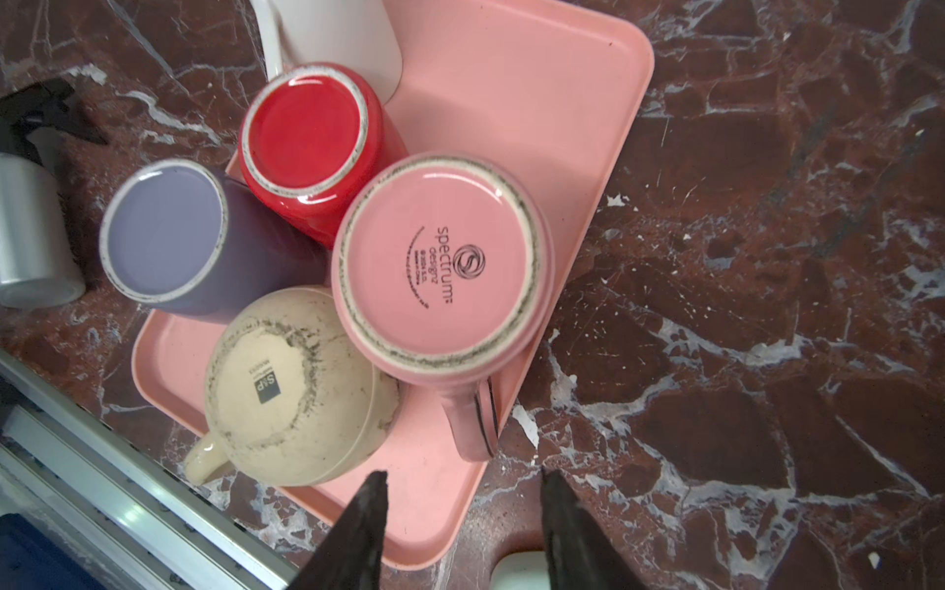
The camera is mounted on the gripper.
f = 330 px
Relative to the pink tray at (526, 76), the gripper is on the left.
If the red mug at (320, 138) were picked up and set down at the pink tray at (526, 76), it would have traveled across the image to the right.
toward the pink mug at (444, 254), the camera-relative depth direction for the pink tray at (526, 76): closer
